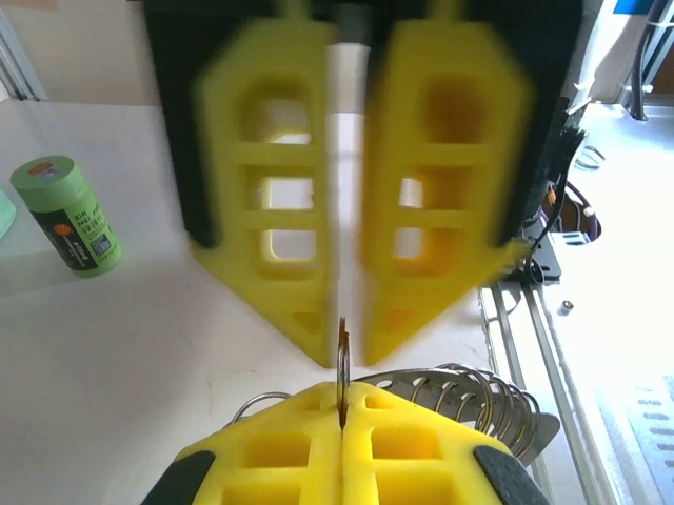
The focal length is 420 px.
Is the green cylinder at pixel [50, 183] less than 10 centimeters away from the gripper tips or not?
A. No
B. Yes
A
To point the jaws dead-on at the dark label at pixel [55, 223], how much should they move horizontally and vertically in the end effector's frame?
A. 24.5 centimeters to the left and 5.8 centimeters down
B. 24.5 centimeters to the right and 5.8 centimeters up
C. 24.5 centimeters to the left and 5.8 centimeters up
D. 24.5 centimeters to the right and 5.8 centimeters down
A
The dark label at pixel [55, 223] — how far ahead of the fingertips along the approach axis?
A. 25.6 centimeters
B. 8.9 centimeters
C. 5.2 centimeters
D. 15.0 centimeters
A
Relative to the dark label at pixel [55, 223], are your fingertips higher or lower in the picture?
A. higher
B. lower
B
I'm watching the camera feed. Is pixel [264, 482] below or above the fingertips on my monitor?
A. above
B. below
B
